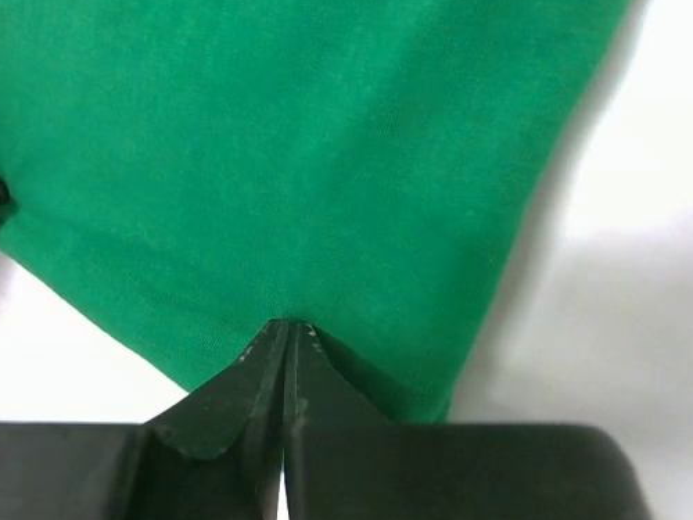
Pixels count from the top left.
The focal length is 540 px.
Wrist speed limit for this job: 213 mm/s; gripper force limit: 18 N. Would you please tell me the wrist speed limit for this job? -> The wrist speed limit is 213 mm/s.
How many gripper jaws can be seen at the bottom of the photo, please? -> There are two gripper jaws in view.
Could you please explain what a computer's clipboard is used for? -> It temporarily holds copied or cut content so that it can be pasted elsewhere.
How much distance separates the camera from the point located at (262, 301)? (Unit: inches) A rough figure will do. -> 6
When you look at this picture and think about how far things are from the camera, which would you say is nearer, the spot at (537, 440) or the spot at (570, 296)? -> spot at (537, 440)
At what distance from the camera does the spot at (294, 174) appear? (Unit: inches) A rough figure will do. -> 6
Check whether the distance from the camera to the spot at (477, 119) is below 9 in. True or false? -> True.
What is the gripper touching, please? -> A piece of green fabric
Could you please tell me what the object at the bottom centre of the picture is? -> It is a dark gripper with two jaws that come together at a tip.
